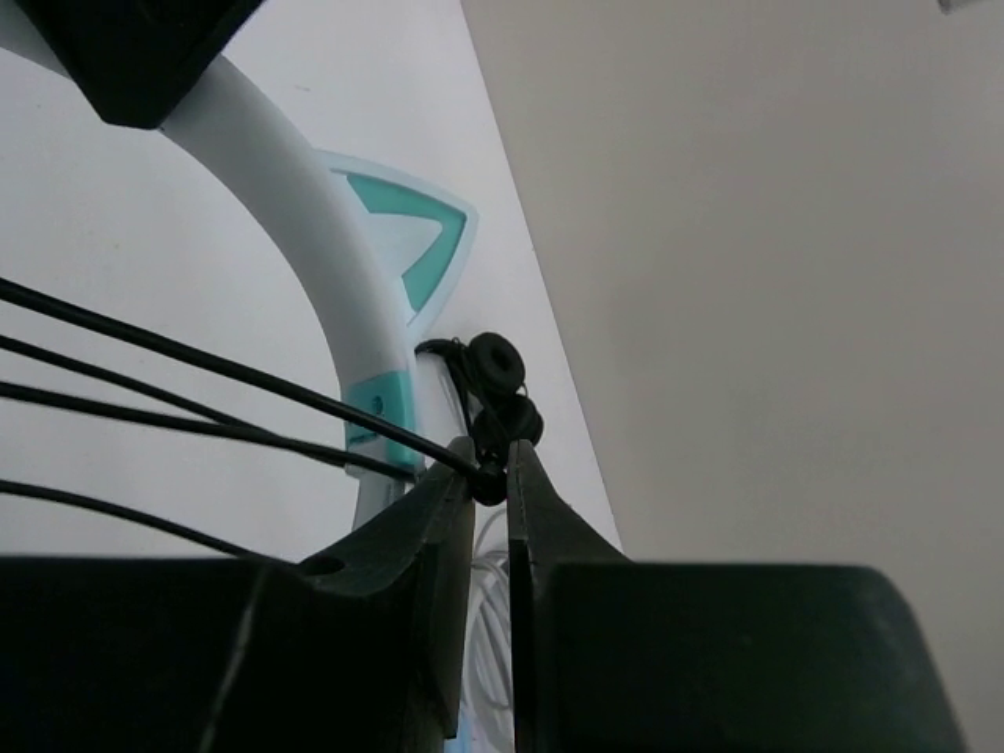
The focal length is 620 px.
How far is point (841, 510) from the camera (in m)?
0.679
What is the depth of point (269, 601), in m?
0.033
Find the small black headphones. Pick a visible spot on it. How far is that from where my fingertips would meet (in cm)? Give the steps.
Where the fingertips would meet: at (491, 451), depth ≈ 14.9 cm
Small black headphones: at (487, 369), depth ≈ 59.3 cm
Forward = object depth - fingertip depth = 59.3 - 14.9 = 44.4 cm
Right of the fingertips ≈ -2.2 cm
Down from the fingertips ≈ -2.2 cm
Straight-line distance = √(forward² + right² + down²) = √(44.4² + (-2.2)² + (-2.2)²) = 44.5 cm
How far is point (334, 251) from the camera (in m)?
0.142
